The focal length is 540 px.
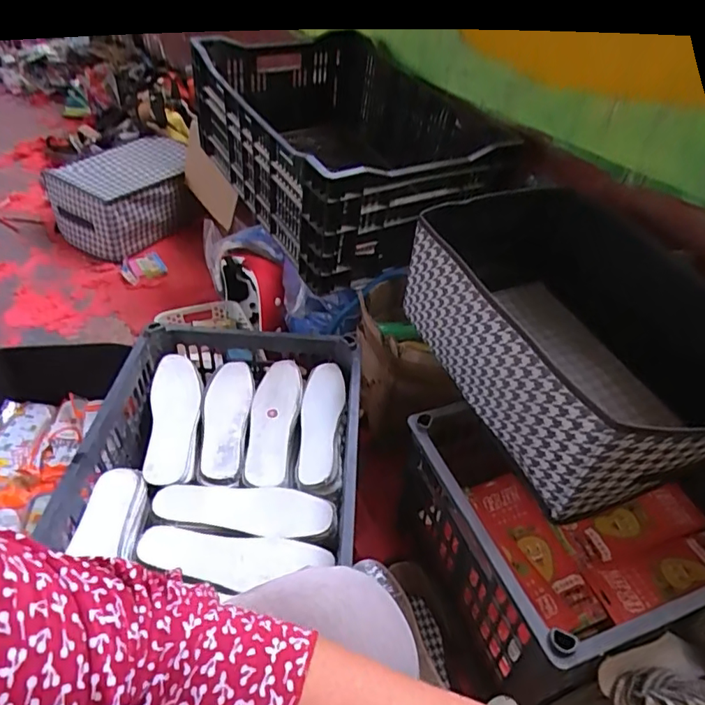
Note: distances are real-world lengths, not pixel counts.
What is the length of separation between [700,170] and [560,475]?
498 mm

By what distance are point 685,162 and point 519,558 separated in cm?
62.5

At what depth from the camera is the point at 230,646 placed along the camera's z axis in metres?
0.267

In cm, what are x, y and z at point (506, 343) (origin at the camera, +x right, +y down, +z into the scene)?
(17.9, -1.1, 62.5)

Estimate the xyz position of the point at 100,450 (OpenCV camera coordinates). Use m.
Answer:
(-0.329, 0.128, 0.702)

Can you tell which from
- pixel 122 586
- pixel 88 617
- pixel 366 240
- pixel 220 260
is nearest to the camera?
pixel 88 617

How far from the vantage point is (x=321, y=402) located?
82.5cm

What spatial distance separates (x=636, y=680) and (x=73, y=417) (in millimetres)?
969

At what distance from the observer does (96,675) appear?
0.728 ft

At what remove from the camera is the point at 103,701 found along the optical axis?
22.4cm

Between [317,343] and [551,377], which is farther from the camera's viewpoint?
[317,343]

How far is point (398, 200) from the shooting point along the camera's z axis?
2.861 ft

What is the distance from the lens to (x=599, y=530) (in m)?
0.845

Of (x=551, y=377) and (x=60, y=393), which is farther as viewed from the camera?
(x=60, y=393)

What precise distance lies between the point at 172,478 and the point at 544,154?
81.9 centimetres

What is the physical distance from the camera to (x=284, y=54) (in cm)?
121.7

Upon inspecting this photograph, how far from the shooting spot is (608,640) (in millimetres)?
530

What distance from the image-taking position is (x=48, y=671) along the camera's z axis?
20.7cm

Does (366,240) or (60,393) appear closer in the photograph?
(366,240)

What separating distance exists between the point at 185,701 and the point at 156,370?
2.246 ft

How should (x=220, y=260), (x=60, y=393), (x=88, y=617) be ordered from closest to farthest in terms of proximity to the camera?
(x=88, y=617)
(x=60, y=393)
(x=220, y=260)

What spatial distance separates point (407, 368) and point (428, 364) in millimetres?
39

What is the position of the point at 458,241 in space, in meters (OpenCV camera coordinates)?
(0.159, -0.167, 0.809)
